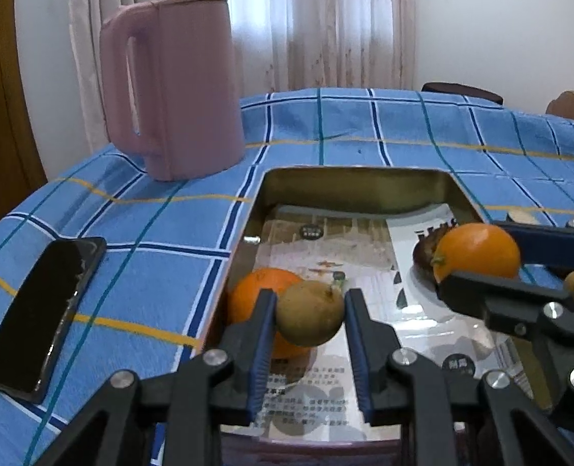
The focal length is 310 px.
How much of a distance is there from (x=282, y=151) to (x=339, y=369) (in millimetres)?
302

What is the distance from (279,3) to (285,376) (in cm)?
139.1

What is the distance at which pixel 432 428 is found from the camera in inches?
2.03

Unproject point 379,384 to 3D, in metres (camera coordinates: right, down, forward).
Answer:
(0.023, 0.040, 0.072)

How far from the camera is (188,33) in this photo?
27.0 centimetres

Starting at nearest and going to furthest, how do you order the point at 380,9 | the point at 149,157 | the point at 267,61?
the point at 149,157, the point at 267,61, the point at 380,9

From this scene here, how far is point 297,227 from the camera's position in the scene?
248 mm

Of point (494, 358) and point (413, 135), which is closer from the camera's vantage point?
point (494, 358)

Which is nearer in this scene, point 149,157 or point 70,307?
point 70,307

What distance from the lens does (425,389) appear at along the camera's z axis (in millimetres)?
63

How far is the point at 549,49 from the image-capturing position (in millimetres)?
1406

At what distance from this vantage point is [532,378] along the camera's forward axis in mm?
113

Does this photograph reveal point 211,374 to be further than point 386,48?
No

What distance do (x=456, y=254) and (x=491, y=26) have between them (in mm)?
2675

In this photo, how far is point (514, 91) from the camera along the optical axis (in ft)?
5.852

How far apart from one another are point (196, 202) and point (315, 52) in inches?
49.97

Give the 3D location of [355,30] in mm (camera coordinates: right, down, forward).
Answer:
(376, -1160, 1480)

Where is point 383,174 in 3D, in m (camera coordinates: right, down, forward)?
(0.076, -0.046, 0.233)

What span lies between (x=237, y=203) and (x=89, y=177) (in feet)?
0.664

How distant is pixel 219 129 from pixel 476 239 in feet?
1.023

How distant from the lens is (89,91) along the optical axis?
63.9cm

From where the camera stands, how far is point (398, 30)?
1.800 m

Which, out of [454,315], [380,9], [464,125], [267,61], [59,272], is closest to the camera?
[454,315]
